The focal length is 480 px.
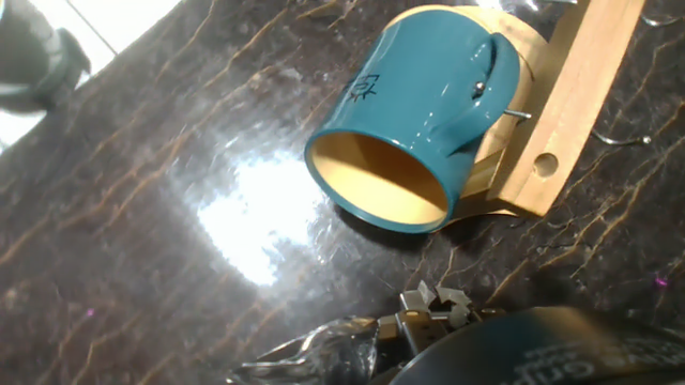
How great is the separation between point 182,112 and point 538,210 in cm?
30.8

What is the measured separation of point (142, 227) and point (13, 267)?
0.342ft

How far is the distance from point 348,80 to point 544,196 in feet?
0.829

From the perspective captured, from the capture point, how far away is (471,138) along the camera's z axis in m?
0.210

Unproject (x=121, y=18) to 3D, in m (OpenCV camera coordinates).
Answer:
(-0.192, -0.149, 0.410)

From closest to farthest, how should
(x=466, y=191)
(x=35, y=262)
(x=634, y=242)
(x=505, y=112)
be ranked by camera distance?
(x=505, y=112) → (x=466, y=191) → (x=35, y=262) → (x=634, y=242)

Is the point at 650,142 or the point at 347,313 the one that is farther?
the point at 650,142

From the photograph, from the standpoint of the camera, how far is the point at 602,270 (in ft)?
1.348

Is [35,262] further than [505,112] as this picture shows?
Yes

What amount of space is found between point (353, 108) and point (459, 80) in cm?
5.3

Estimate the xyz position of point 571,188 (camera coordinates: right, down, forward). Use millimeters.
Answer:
(189, -6, 416)

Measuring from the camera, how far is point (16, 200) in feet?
1.277

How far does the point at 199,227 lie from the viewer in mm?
395

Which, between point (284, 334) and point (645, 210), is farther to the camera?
point (645, 210)

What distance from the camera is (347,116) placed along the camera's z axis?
0.742 feet

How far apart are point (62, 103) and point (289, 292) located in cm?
24.3

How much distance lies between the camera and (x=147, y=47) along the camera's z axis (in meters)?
0.407

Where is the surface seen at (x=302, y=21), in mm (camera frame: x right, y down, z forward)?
(-41, -149, 416)

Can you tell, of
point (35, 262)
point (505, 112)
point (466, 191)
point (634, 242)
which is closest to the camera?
point (505, 112)

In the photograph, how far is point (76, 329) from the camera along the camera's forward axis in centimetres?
38.1

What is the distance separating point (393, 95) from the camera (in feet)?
0.735

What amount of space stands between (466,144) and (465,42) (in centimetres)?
5.5

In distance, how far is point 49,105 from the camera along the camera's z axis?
39.9 cm
